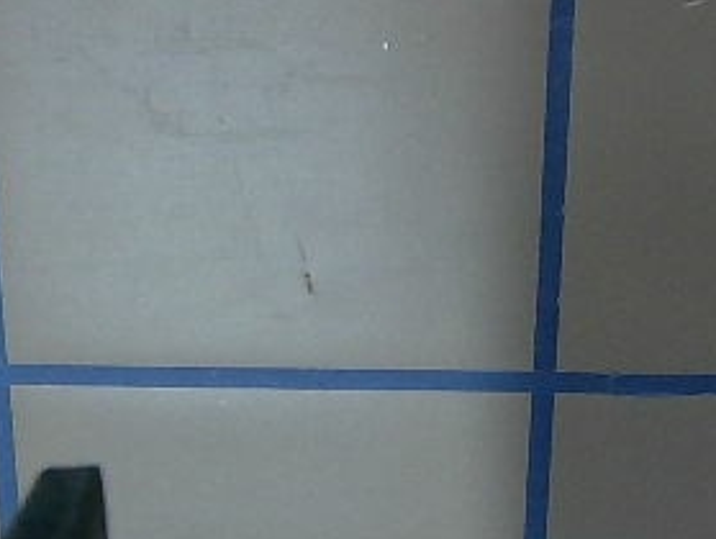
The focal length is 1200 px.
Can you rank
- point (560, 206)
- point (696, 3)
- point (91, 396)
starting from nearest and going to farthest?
point (696, 3) → point (560, 206) → point (91, 396)

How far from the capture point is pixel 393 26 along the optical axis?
47.4 cm

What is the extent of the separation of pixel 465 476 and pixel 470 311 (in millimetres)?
78

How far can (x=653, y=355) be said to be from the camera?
20.32 inches

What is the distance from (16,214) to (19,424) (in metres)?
0.098

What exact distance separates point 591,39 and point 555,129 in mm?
39

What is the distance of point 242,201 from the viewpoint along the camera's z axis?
0.502 metres

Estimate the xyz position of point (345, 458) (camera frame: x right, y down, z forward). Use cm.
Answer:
(-0.6, 8.3, 54.0)

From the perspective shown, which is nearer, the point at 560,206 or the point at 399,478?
the point at 560,206

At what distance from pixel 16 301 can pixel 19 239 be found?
0.092ft

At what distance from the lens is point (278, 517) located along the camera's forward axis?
0.552 metres

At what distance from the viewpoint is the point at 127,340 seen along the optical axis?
526 millimetres

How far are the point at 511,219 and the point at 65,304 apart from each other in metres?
0.195

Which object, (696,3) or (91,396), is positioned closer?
(696,3)

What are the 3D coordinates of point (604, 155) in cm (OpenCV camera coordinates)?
(10.1, -4.7, 48.8)

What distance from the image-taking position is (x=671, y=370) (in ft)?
1.700

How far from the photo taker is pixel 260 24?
0.476m

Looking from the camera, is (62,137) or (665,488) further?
(665,488)

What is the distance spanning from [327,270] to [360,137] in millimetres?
60

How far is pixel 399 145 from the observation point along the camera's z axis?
0.490m

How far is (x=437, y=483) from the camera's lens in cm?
54.2

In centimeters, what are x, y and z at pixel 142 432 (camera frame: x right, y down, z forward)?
(-9.5, 7.2, 54.1)

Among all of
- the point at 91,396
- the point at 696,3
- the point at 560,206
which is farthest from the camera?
the point at 91,396
